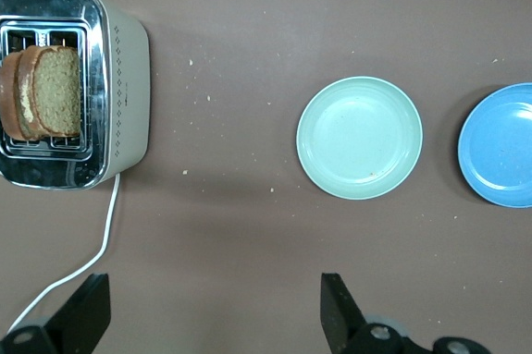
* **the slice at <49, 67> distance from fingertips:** 35.1 centimetres
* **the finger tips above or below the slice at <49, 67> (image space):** below
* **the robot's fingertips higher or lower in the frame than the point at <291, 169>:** lower
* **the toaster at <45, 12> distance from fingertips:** 39.6 centimetres
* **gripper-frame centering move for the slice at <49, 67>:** 20.6 centimetres left, 12.9 centimetres up
